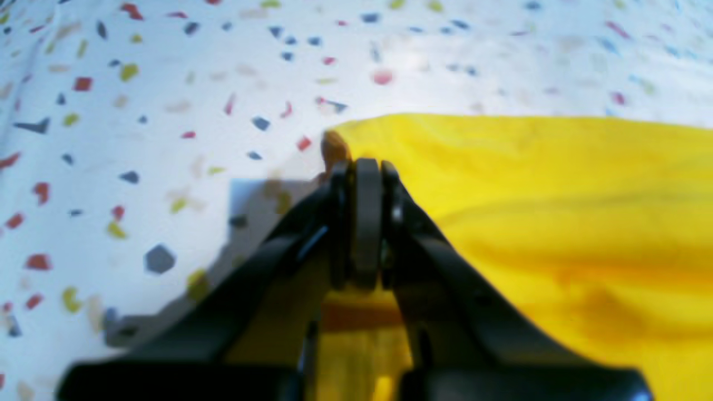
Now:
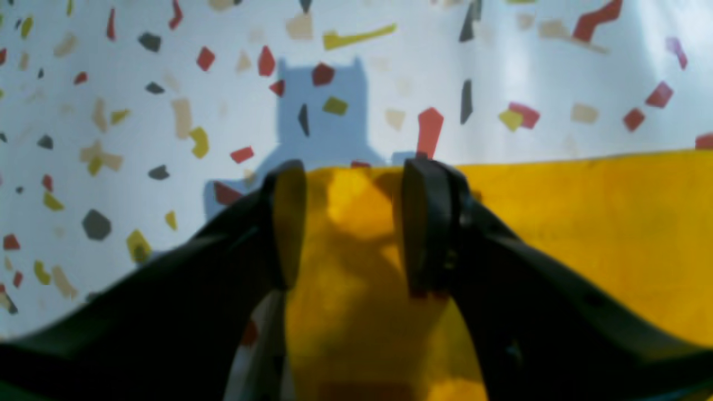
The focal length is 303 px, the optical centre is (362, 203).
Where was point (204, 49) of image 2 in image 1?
[303, 137]
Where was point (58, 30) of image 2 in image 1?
[178, 97]
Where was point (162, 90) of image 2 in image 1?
[260, 158]
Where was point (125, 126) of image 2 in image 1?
[219, 179]
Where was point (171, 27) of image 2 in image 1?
[280, 117]
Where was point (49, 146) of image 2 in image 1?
[133, 181]
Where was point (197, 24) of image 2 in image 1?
[301, 120]
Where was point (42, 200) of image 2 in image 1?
[105, 227]
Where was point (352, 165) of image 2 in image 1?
hidden
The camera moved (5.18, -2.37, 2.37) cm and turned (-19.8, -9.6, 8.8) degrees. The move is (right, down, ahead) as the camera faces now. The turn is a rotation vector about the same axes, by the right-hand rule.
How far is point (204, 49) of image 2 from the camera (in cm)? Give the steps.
Same point in image 1: (303, 137)
Lens distortion: small
Without the rotation = (303, 137) rotated by (19.8, 9.6, -8.8) degrees = (331, 24)
Disparity in x = 331 - 204 = 127 px
Pixels from centre = 331 - 362 = -31 px
Depth = (focal length · move right - pixels from centre · move ahead) / disparity = (303 · 5.18 - (-31) · 2.37) / 127 = (1569.54 - (-73.47)) / 127 = 1643.01 / 127 = 12.9 cm
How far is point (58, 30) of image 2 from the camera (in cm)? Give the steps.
Same point in image 1: (178, 97)
Lens distortion: too large to triangulate
Depth ≈ 13.8 cm
